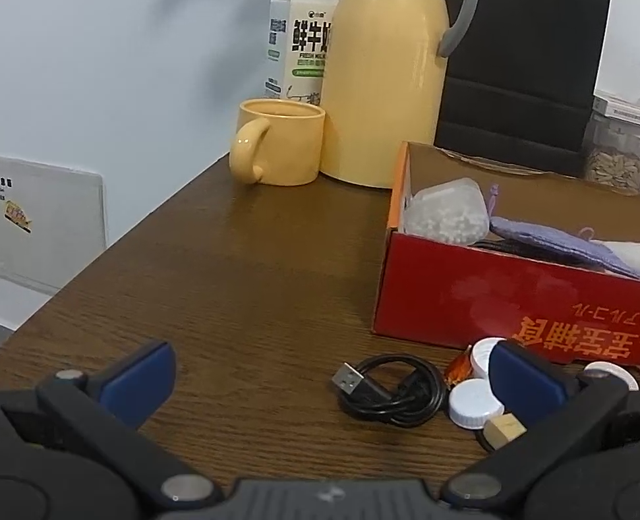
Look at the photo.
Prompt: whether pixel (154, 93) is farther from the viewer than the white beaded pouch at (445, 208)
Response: yes

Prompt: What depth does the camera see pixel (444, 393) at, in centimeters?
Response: ~23.8 centimeters

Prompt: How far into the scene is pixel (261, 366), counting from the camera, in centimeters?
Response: ~26.8 centimeters

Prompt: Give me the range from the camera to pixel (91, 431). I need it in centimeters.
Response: ~7.5 centimeters

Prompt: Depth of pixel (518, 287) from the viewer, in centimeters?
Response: ~26.4 centimeters

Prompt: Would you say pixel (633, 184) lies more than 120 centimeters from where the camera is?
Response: no

